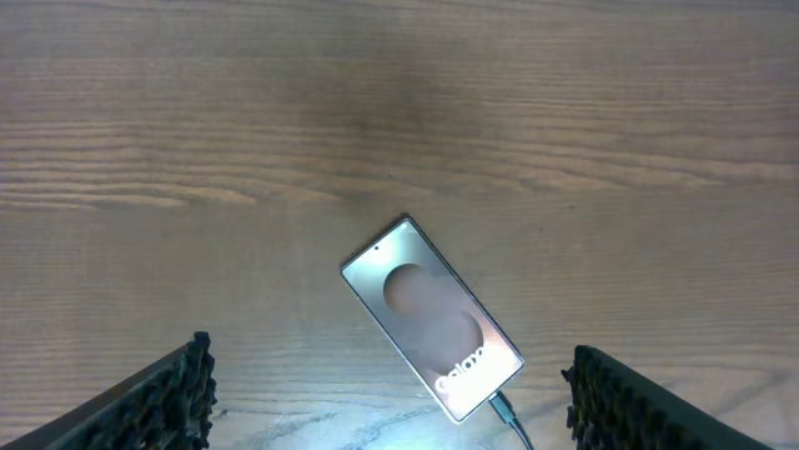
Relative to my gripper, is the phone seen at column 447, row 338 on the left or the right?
In this image, the phone seen at column 447, row 338 sits on the gripper's right.
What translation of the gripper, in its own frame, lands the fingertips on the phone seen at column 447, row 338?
The fingertips will meet the phone seen at column 447, row 338 after a gripper-frame move of 3.9cm right, 16.7cm down and 19.9cm forward.
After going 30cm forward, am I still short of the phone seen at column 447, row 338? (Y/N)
N
